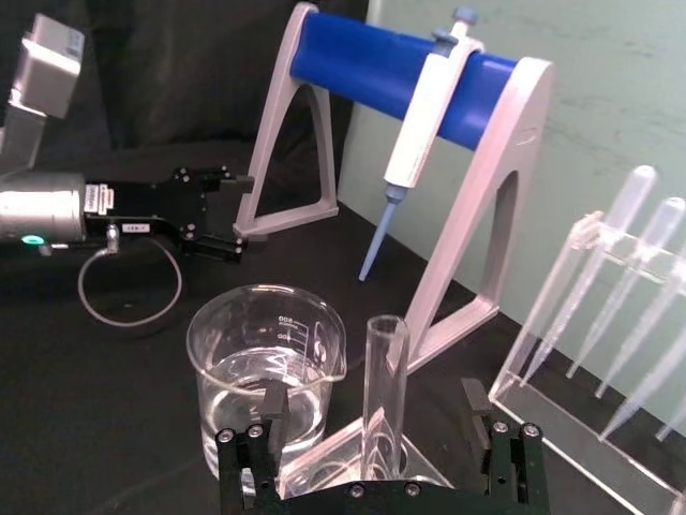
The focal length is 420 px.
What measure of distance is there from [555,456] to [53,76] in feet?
1.477

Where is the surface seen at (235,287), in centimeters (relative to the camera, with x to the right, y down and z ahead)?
(-12.2, 3.3, 48.1)

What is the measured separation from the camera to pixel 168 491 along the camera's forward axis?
0.957ft

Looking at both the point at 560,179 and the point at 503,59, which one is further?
the point at 560,179

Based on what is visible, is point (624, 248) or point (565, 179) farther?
point (565, 179)

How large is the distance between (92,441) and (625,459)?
427 millimetres

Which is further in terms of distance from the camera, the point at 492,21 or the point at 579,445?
the point at 492,21

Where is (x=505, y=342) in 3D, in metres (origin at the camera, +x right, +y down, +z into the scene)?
(0.182, 0.094, 0.469)

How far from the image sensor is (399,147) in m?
0.346

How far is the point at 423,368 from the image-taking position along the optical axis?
1.351 feet

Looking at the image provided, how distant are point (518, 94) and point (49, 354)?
1.436ft

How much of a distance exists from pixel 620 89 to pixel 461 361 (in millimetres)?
477

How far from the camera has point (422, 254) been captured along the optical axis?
975mm

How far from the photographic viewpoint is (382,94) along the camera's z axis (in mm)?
390

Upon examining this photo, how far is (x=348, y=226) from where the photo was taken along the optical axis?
63.8 cm

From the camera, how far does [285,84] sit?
47.6 centimetres

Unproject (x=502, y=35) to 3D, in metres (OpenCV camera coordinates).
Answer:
(0.270, -0.376, 0.707)

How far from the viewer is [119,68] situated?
670 mm

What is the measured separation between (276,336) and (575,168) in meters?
0.592

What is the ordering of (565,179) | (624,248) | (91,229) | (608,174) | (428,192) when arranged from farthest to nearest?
1. (428,192)
2. (565,179)
3. (608,174)
4. (91,229)
5. (624,248)

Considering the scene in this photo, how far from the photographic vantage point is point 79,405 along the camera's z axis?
13.16 inches

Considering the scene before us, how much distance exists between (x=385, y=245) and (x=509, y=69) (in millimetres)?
329

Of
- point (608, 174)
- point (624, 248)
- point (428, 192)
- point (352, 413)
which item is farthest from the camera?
point (428, 192)
